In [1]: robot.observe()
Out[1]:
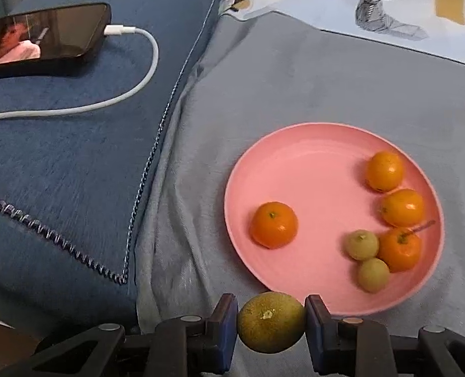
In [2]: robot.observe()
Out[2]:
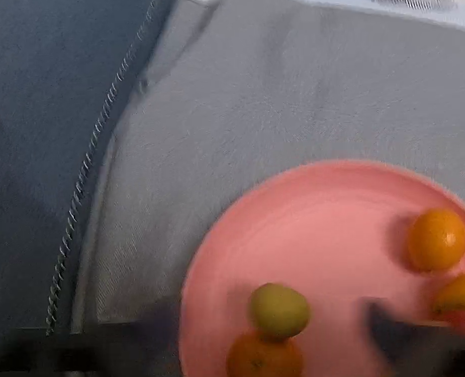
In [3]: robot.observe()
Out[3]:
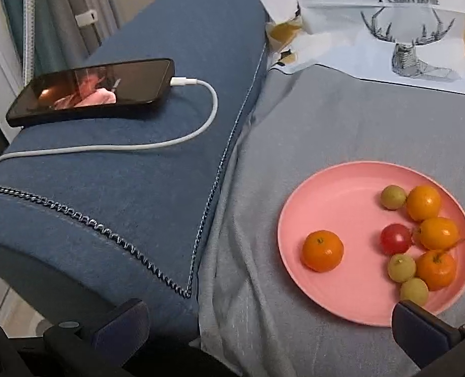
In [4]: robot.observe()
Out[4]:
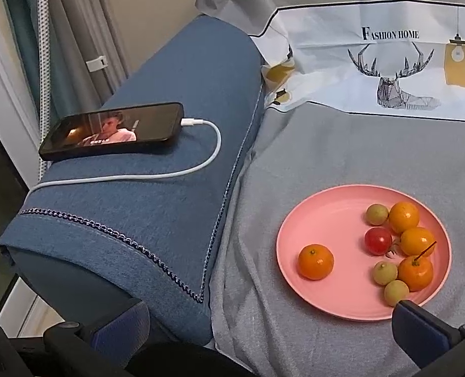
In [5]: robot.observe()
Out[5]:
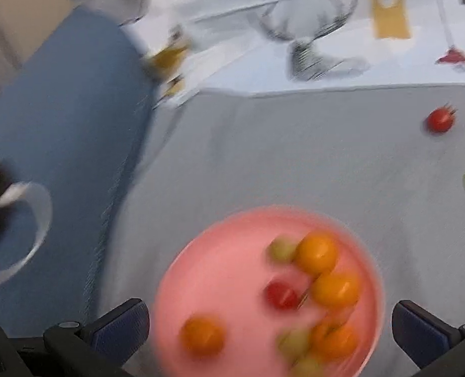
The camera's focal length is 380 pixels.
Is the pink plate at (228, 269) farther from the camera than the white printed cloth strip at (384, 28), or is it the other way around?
Farther: the white printed cloth strip
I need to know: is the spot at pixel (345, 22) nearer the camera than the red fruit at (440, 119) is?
nope
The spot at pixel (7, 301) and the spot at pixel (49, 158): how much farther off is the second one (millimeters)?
I'd say 99 millimetres.
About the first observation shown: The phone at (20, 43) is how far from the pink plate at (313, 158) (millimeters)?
Roughly 286 millimetres in a straight line.
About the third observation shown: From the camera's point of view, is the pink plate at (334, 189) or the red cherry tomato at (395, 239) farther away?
The pink plate is more distant.
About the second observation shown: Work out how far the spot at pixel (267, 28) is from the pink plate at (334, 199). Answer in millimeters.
Just about 197 millimetres.
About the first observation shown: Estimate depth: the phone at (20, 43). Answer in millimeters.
Roughly 234 millimetres from the viewpoint.
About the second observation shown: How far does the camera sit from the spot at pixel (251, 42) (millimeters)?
It's 324 millimetres away.
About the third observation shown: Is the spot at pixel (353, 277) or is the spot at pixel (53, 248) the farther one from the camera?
Looks like the spot at pixel (353, 277).
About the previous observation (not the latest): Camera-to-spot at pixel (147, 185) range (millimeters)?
The camera is 345 millimetres from the spot at pixel (147, 185).
